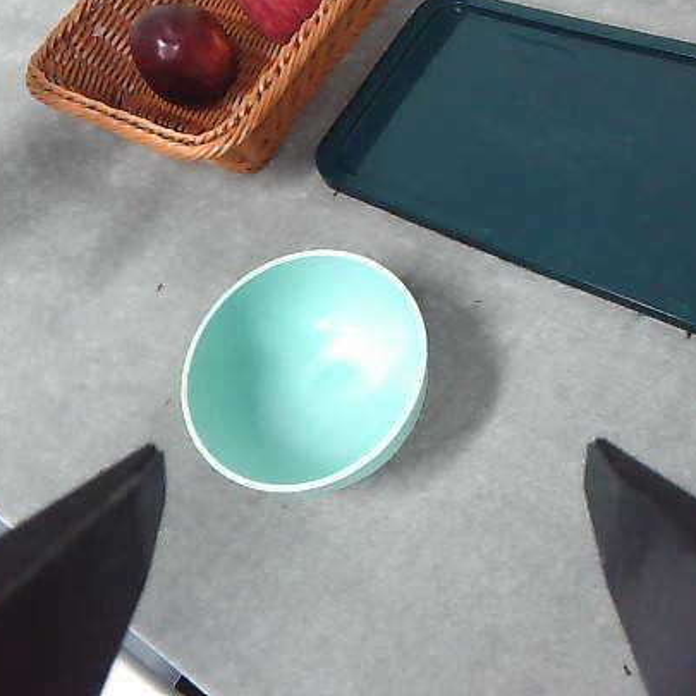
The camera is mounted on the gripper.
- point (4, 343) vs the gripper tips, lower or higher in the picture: higher
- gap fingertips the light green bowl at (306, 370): 11.7 inches
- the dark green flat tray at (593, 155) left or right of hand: right
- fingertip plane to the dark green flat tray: 12.6 inches
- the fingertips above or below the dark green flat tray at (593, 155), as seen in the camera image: below
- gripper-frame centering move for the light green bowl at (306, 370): 1.5 inches left, then 4.8 inches down
